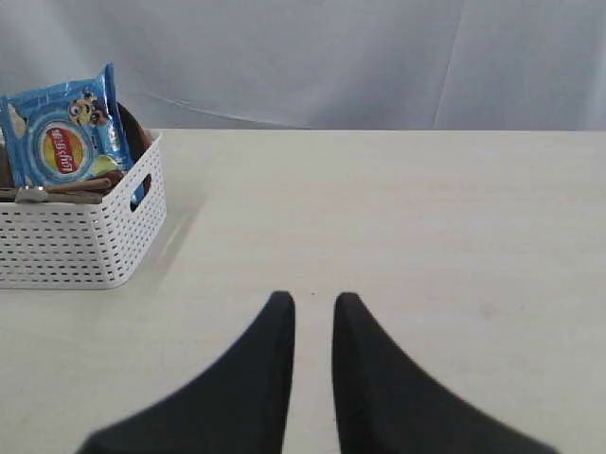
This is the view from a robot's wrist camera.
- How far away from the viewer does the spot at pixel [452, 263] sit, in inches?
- Approximately 16.5 inches.
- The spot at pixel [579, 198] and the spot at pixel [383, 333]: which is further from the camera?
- The spot at pixel [579, 198] sits farther back.
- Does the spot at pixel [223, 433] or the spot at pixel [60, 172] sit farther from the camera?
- The spot at pixel [60, 172] is further away.
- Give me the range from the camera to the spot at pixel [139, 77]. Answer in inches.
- Estimated at 36.5 inches.
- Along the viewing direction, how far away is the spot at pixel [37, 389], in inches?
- Estimated at 12.6 inches.
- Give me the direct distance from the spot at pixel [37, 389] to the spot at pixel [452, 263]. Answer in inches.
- About 13.3 inches.
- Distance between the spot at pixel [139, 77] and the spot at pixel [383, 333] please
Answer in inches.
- The distance is about 37.2 inches.
